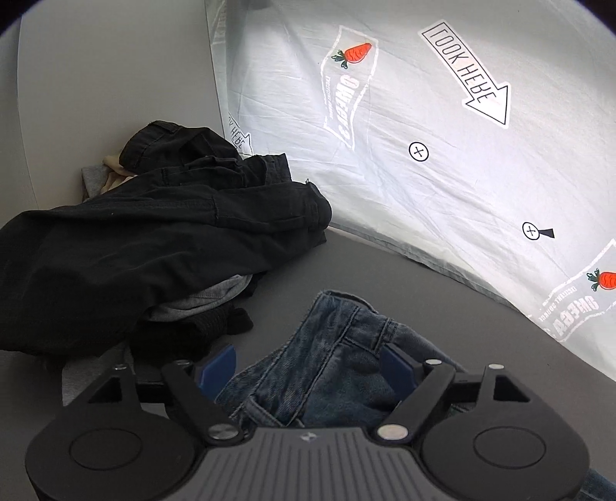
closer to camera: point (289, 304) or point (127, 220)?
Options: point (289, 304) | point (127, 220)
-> point (127, 220)
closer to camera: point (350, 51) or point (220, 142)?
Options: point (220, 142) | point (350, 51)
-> point (350, 51)
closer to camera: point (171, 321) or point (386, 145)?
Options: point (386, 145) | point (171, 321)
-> point (171, 321)
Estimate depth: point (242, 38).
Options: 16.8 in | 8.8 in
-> 16.8 in
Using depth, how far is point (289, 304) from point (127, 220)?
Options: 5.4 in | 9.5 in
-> 9.5 in
